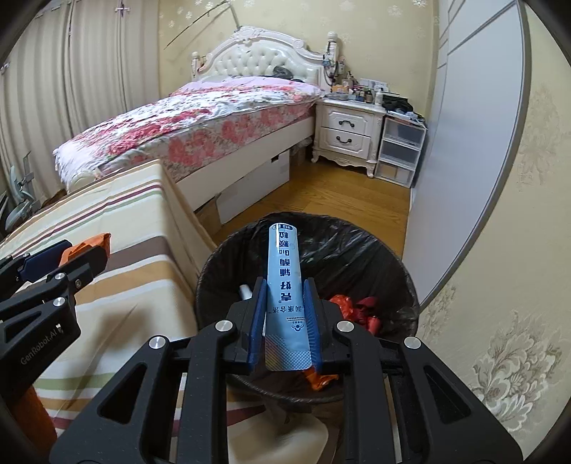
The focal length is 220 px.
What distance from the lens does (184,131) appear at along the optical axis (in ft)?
2.30

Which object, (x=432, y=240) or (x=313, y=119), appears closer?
(x=432, y=240)

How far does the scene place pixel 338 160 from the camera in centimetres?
169.2

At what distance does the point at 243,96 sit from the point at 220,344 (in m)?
1.34

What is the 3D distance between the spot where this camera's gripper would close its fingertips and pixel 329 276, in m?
0.21

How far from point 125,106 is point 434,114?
3.33m

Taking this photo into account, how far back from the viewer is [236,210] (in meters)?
1.25

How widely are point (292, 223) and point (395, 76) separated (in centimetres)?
191.0

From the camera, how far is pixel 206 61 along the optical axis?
2023 millimetres

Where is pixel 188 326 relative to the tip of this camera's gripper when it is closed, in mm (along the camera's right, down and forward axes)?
(-79, 39, 22)

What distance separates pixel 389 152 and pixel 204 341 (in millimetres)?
1770

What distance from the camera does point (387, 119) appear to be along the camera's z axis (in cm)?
134.1

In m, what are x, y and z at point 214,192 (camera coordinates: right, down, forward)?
(-0.335, -0.178, 0.988)

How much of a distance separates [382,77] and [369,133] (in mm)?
649

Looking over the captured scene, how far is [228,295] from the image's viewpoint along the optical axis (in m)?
0.30

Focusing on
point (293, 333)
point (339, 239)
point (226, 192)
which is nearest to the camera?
point (293, 333)

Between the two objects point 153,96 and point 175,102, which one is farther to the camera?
point 153,96

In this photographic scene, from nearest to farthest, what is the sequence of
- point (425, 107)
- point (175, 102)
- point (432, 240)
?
point (432, 240) < point (175, 102) < point (425, 107)

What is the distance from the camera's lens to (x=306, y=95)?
129.7 centimetres

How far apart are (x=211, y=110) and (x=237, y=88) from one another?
0.94m

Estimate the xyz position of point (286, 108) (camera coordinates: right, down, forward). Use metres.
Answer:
(0.000, -0.743, 1.197)

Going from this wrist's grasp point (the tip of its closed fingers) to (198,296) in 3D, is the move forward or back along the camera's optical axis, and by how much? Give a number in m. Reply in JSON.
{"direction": "forward", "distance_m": 0.104}

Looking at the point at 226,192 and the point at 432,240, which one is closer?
the point at 432,240

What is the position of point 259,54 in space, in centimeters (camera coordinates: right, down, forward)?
(-26.9, -179.4, 170.0)

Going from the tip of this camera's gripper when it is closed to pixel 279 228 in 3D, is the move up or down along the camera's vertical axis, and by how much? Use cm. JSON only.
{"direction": "up", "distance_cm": 3.7}

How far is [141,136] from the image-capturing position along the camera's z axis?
588 millimetres

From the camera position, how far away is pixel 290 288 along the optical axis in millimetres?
115
